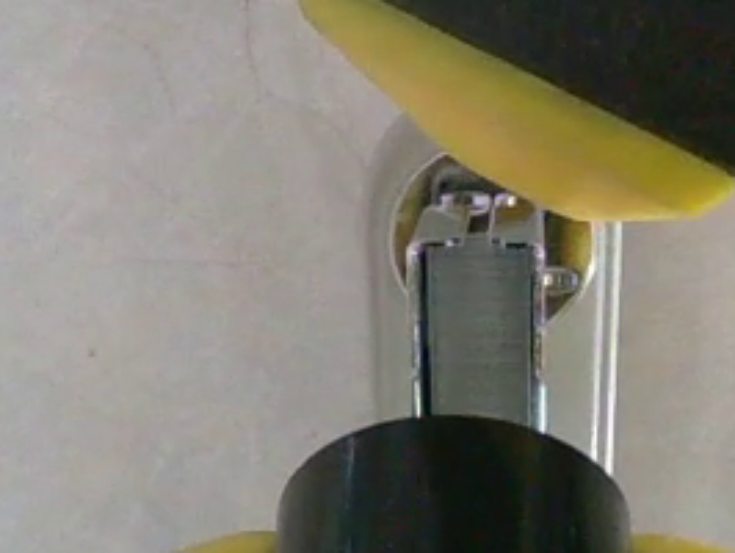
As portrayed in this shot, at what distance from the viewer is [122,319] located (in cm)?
19.5

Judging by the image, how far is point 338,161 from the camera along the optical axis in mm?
185

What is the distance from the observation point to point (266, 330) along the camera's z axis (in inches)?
7.49

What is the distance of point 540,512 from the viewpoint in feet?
0.261

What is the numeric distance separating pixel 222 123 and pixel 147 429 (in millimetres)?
55

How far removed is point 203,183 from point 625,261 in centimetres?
7.3

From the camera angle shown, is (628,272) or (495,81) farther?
(628,272)

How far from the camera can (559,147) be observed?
7.2cm

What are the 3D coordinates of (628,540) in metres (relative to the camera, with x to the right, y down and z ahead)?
(0.020, 0.020, 0.084)

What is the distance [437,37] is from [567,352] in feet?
0.382

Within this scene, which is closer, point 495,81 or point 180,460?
point 495,81

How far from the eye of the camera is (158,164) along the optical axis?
7.53 inches

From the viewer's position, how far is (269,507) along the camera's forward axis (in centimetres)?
19.2

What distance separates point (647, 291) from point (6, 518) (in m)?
0.120

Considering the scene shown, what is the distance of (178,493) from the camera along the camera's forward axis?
19.5 centimetres

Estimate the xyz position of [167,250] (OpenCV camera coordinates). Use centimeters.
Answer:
(-3.5, -0.5, 19.2)

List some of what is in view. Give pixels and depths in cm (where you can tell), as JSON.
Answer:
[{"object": "short grey ribbed strip", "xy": [487, 322], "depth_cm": 11.5}, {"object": "chrome magazine", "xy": [410, 239]}]

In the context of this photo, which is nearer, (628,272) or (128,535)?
(628,272)
